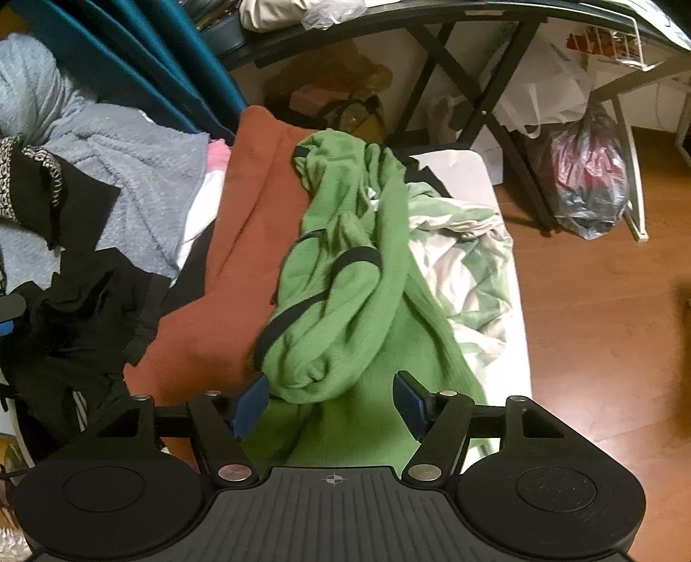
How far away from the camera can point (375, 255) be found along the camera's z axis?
22.5 centimetres

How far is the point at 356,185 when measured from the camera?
308 millimetres

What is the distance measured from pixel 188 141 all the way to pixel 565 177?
85.3 cm

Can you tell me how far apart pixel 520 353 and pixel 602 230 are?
2.595ft

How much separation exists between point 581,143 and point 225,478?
3.233 feet

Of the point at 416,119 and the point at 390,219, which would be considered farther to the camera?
the point at 416,119

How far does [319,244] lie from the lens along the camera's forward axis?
298 mm

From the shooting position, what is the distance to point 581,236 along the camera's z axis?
728 millimetres

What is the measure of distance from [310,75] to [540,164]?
2.289 feet

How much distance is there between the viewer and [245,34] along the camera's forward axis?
1.362 feet

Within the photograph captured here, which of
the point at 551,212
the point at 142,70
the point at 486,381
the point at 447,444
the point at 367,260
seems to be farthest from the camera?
the point at 551,212

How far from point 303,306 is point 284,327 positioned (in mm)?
20

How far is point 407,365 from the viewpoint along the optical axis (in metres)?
0.206

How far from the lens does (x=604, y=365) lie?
22.76 inches

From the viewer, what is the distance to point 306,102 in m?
0.697

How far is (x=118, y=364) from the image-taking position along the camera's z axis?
0.268 meters

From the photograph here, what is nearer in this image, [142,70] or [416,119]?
[142,70]

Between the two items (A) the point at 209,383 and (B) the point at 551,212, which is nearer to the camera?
(A) the point at 209,383

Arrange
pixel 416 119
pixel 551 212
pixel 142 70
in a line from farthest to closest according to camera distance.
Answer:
pixel 416 119 > pixel 551 212 > pixel 142 70

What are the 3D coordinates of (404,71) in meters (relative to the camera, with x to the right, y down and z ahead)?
(0.225, -0.703, 0.790)

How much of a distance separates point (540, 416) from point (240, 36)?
2.116 feet

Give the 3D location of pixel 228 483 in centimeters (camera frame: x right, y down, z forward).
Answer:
(-1.9, 3.4, 5.3)

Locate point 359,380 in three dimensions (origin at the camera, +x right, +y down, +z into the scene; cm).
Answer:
(1.9, 5.1, 20.9)
